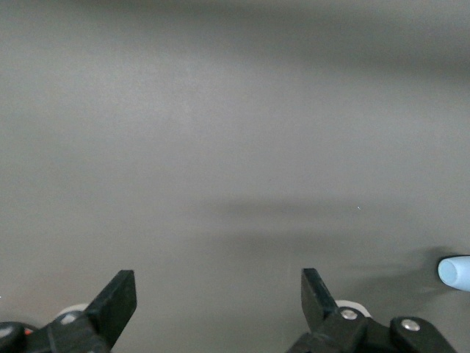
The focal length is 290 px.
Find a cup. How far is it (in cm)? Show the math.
Pixel: (455, 273)
Opposite edges: (453, 256), (453, 287)
Apparent size = 287 - 256 = 31 px
Actual size ≈ 6.1 cm
Depth = focal length × actual size / apparent size = 290 × 6.1 / 31 = 57.1 cm
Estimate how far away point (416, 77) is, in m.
0.544
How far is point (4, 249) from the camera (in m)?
0.532
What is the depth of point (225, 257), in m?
0.566
